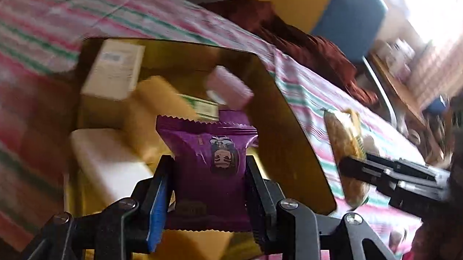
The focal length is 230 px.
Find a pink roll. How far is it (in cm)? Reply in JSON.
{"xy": [228, 88], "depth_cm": 31.0}
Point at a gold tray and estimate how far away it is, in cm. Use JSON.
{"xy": [289, 117], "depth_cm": 30.0}
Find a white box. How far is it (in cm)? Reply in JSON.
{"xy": [113, 73], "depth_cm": 22.7}
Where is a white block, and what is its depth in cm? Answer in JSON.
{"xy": [106, 164], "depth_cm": 17.2}
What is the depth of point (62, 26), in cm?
31.7
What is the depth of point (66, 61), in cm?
27.4
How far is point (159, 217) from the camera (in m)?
0.079
